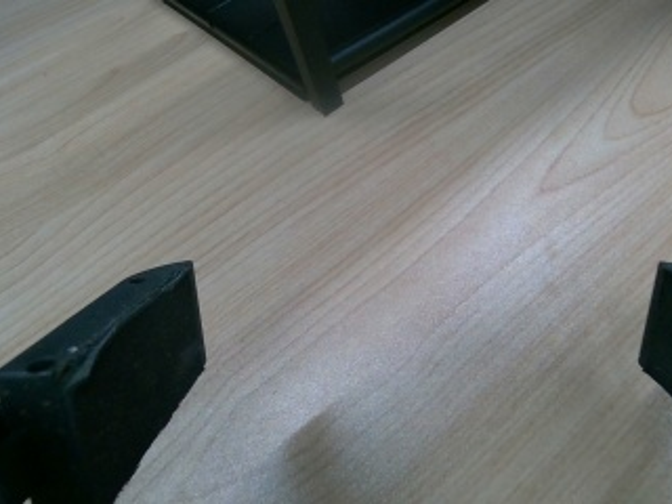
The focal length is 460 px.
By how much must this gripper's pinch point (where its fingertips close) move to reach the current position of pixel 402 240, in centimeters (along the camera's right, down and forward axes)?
(0.3, -1.1, 3.9)

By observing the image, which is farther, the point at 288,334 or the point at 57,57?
the point at 57,57

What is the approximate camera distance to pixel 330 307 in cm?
14.3

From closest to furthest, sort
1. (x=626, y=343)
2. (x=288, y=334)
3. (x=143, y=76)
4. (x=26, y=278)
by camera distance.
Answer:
(x=626, y=343), (x=288, y=334), (x=26, y=278), (x=143, y=76)

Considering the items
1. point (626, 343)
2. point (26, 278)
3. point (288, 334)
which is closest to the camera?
point (626, 343)

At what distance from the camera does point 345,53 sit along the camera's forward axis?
7.74 inches

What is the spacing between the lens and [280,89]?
22.3cm

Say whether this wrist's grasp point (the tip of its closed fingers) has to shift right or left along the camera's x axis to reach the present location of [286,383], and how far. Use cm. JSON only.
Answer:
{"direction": "left", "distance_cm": 3.3}

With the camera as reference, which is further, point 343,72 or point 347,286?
point 343,72

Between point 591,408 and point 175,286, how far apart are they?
98 mm

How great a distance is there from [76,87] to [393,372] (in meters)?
0.262

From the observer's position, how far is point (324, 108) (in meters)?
0.198

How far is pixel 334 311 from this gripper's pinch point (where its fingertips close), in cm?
3.7

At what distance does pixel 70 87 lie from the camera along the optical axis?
28.1 centimetres

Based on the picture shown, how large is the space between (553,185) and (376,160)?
0.065 m

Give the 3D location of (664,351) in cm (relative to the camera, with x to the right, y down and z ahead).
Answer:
(6.1, 1.9, 8.0)

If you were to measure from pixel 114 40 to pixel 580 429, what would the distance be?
1.106 feet

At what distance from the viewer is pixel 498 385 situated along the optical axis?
0.115 meters

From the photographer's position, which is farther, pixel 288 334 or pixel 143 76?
pixel 143 76

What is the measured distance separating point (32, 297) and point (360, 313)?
12.8 cm

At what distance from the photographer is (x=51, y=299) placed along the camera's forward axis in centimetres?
17.6

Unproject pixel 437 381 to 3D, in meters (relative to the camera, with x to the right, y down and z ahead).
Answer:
(0.027, 0.035, 0.120)

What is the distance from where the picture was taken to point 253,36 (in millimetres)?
233

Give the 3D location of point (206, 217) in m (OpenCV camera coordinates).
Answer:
(-0.050, -0.013, 0.182)

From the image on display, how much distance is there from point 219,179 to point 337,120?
0.056m

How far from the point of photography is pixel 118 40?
30.5cm

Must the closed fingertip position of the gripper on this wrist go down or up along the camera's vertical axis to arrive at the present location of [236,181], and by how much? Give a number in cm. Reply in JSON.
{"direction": "up", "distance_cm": 3.6}
